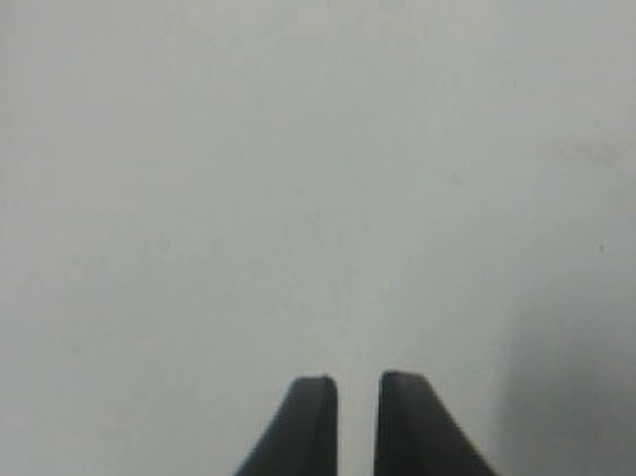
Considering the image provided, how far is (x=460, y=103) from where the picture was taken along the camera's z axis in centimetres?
21.8

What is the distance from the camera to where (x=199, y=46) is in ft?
0.798

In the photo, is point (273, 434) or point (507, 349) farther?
point (507, 349)

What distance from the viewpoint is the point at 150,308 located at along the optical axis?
0.232 m

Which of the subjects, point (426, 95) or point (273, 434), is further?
point (426, 95)

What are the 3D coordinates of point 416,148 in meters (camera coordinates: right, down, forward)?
(0.026, -0.023, 0.219)

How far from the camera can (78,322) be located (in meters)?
0.237

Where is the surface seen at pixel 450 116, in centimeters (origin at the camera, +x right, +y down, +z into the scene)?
(3.5, -3.2, 21.8)

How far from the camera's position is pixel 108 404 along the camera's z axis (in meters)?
0.230

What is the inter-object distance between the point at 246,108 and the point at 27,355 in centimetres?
9.2

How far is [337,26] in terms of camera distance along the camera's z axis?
0.763ft

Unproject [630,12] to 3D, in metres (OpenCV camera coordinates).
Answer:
(0.079, -0.057, 0.210)

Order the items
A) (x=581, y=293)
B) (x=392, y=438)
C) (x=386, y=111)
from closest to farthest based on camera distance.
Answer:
(x=392, y=438) < (x=581, y=293) < (x=386, y=111)

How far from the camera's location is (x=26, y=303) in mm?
243

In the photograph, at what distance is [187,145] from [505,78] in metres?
0.090

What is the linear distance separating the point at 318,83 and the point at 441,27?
0.120ft

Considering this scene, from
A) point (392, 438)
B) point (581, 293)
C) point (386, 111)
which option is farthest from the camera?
point (386, 111)

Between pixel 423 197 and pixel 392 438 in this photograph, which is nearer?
pixel 392 438

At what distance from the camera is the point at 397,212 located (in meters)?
0.217

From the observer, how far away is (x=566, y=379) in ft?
0.649

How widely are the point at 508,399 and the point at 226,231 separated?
0.284 ft

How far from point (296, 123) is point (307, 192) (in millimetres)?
20

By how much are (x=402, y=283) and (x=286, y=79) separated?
0.067 metres
